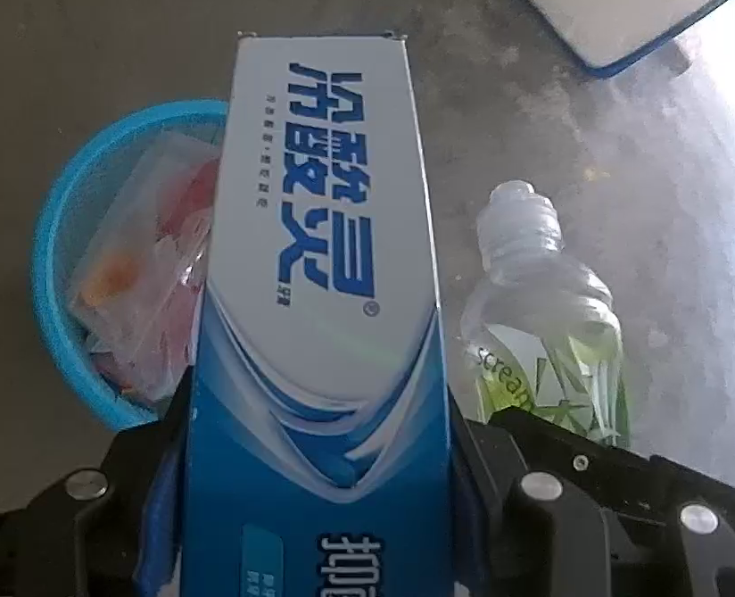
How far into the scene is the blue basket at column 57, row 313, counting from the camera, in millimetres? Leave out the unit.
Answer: 299
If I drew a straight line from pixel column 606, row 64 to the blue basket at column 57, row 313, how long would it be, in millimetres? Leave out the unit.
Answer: 1144
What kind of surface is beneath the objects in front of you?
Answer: They are on a plain grey floor.
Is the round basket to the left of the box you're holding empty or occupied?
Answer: Occupied
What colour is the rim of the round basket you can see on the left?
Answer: The rim of the basket is bright blue.
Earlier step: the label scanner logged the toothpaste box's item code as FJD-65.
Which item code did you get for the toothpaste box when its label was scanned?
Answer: The item code logged for the toothpaste box was FJD-65.
